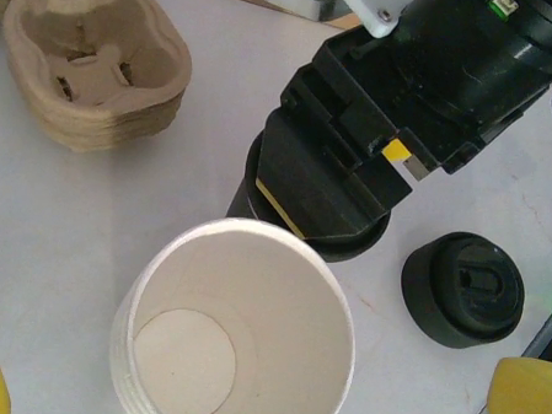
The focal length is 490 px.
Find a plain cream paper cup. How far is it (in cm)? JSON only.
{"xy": [202, 351], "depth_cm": 32.2}
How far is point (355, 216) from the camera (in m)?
0.191
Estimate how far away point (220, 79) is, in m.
0.430
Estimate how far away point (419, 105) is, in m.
0.176
